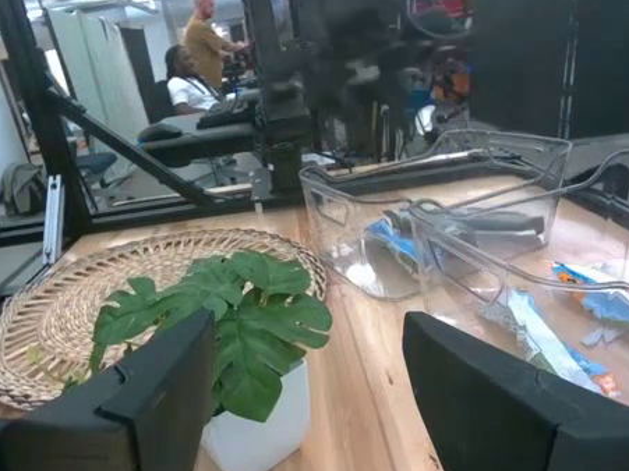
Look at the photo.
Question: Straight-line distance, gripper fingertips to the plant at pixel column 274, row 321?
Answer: 0.122 m.

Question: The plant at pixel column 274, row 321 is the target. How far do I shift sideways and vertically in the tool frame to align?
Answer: 0.008 m to the left; 0.059 m down.

